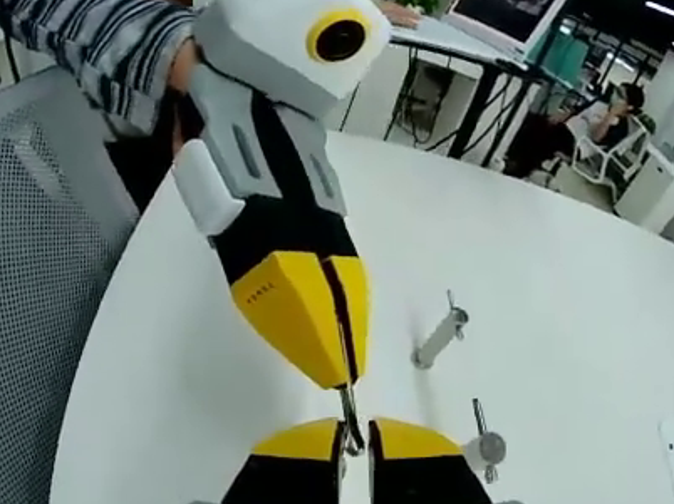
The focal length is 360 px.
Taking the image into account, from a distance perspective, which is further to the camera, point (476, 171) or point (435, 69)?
point (435, 69)

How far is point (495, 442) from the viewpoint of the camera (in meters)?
0.16

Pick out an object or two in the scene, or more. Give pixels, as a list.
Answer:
- cotter [349, 411]

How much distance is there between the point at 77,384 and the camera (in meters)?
0.18

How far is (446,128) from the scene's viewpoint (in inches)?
84.59

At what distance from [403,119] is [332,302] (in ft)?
8.60

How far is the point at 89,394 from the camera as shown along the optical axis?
0.588ft

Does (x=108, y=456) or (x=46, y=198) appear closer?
(x=108, y=456)

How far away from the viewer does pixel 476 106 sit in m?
0.71

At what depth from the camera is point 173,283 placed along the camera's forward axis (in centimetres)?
25.8

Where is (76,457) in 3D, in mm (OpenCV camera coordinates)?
(-162, 126, 147)

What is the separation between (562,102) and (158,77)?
2.62 m

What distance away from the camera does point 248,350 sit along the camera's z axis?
23.5 cm

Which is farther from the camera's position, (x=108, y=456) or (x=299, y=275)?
(x=108, y=456)

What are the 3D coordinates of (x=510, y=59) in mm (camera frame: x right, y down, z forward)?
(272, -307, 453)

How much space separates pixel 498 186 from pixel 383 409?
1.354ft

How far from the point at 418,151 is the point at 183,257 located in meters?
0.38

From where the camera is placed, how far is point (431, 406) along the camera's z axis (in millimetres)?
235
